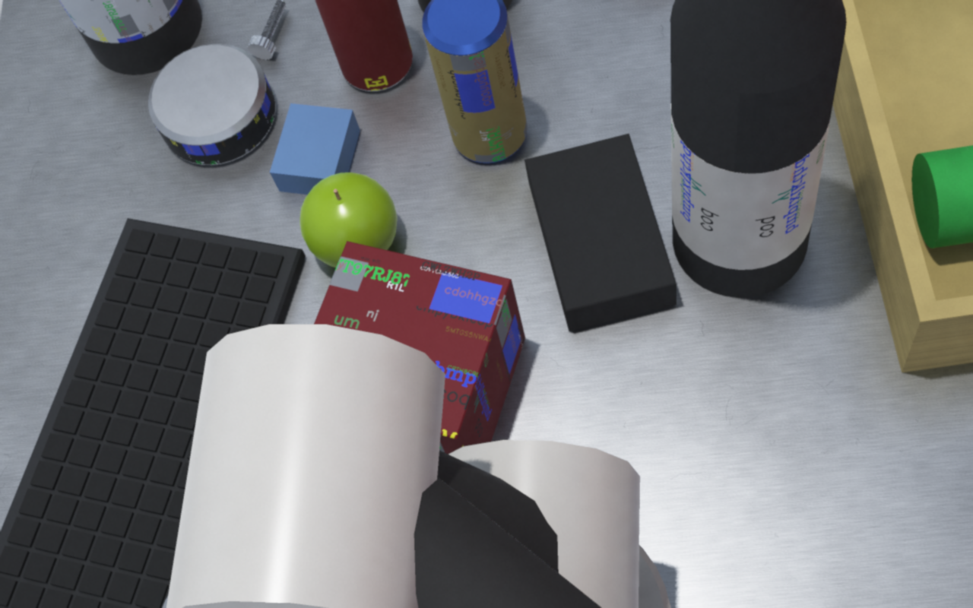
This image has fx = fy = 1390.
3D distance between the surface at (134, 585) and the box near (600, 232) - 14 inches.
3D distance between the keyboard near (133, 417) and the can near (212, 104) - 9 inches.
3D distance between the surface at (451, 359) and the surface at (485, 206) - 7 inches.
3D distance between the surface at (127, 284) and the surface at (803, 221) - 18 inches.
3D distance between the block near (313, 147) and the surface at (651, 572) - 15 inches.
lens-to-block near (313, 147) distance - 38 inches.
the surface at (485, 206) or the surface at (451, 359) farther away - The surface at (485, 206).
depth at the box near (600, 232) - 35 inches.
